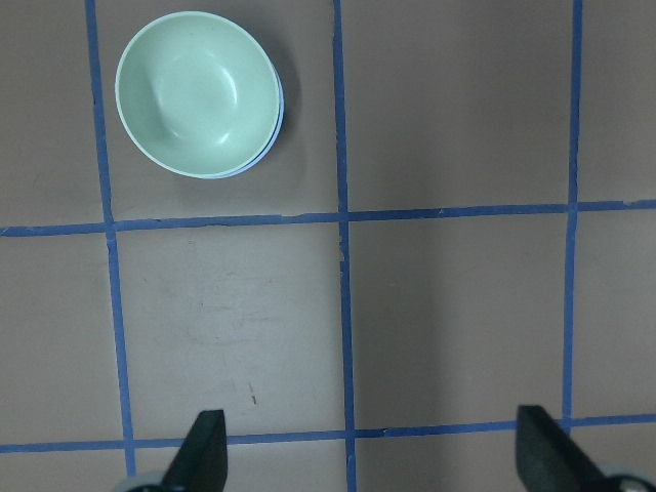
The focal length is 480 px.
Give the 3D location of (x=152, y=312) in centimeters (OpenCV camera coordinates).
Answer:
(-18.9, 6.8, 50.3)

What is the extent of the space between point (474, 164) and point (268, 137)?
0.215 meters

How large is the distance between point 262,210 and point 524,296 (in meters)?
0.293

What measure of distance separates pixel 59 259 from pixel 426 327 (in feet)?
1.287

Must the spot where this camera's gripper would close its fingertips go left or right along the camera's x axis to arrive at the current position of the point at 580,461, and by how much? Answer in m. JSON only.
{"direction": "right", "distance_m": 0.047}

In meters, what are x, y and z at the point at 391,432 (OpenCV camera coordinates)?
(0.066, 0.203, 0.524)

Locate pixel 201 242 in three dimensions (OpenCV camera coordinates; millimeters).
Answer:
(-135, -6, 495)

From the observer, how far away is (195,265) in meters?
0.498

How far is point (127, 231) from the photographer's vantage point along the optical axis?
0.492m

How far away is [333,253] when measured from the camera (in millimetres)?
500

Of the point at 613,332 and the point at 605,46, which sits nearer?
the point at 605,46

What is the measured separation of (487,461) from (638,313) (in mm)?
232

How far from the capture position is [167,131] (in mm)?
457

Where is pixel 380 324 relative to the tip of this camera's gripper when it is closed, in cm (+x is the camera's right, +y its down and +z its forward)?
(4.1, 2.5, 34.9)

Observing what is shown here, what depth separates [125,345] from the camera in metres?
0.506

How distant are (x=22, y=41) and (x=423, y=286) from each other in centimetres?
47.6

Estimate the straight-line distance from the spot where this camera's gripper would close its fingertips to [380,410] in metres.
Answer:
0.382

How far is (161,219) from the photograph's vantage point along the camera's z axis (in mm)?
492

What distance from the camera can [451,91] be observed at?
48.3cm

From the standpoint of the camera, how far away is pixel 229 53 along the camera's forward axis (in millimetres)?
443

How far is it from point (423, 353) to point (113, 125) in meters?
0.401

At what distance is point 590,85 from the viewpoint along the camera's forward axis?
1.594ft

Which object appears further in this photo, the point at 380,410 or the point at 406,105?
the point at 380,410

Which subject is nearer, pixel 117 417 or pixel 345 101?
pixel 345 101

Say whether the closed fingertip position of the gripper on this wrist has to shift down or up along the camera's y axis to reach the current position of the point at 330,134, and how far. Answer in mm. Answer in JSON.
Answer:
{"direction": "up", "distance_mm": 173}
